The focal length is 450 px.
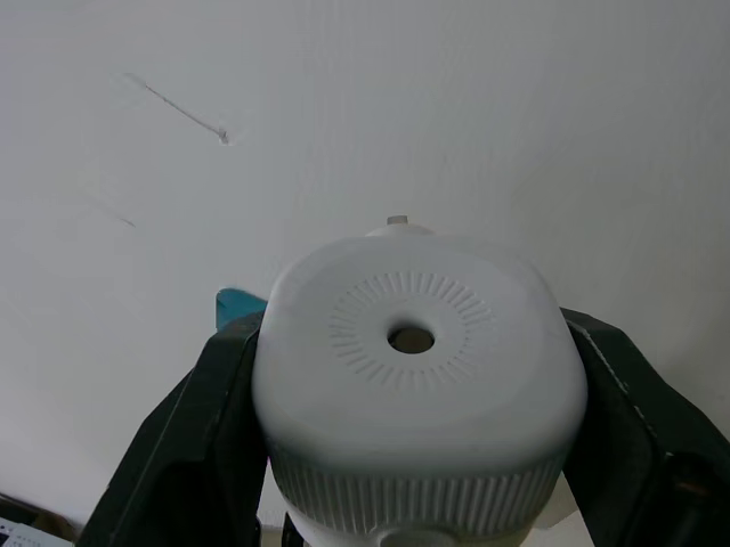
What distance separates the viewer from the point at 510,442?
62 mm

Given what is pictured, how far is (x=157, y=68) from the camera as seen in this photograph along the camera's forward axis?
0.246 meters

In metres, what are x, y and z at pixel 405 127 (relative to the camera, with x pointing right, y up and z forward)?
(0.022, 0.075, 0.234)

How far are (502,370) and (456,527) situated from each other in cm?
2.4

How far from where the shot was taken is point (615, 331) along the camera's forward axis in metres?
0.077

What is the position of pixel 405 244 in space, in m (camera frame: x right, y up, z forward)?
(0.008, 0.005, 0.089)

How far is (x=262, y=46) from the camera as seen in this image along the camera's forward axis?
22.5 centimetres

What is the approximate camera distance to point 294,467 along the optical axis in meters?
0.066

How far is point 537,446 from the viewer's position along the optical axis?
6.2cm

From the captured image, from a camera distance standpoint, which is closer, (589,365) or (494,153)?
(589,365)

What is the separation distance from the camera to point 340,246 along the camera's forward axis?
9.0 cm

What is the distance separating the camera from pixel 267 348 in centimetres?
7.4

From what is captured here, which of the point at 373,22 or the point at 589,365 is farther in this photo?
the point at 373,22

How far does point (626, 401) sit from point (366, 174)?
213mm

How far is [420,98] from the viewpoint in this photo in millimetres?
222

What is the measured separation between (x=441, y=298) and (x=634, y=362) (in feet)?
0.105

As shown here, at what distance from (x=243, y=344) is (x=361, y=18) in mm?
184

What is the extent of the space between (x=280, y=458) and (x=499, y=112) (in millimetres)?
197

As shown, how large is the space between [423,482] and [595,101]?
19.7 cm

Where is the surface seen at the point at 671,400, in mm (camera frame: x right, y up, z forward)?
(44, -18, 63)

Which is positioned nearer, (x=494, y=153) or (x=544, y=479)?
(x=544, y=479)
